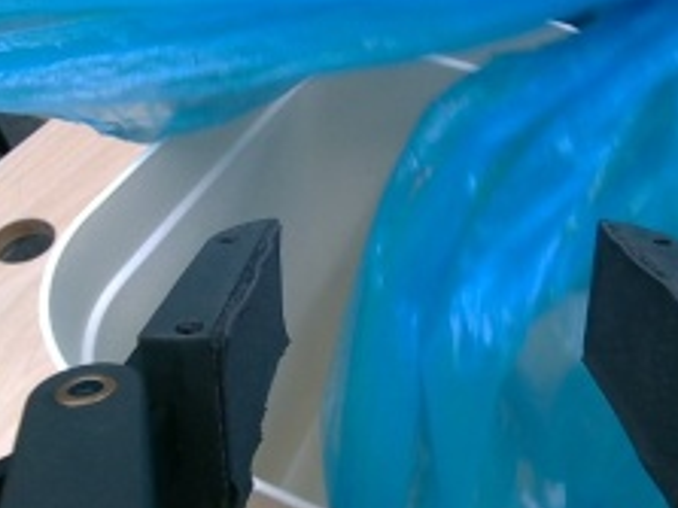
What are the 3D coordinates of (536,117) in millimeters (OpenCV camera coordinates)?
(48, -33, 158)

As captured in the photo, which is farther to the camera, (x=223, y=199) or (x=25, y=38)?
(x=223, y=199)

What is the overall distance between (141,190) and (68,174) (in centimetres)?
47.9

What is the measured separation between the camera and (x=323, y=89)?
8.85 inches

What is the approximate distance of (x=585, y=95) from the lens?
15.3 centimetres

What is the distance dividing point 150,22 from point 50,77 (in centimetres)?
2.6

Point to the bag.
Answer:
(500, 378)

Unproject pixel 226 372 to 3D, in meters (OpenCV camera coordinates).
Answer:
(-0.013, 0.014, 0.078)

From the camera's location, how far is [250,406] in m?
0.089

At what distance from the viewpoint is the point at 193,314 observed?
0.268 ft

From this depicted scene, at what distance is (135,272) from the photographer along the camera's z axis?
161 millimetres

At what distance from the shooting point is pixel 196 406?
0.078m

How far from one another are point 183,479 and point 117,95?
0.100 m

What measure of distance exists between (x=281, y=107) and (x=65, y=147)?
1.557 ft

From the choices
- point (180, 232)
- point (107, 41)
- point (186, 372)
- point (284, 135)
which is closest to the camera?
point (186, 372)

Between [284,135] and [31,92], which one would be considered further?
[284,135]

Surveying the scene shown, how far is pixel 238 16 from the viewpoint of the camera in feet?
0.465

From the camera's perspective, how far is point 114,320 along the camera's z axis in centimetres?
15.5
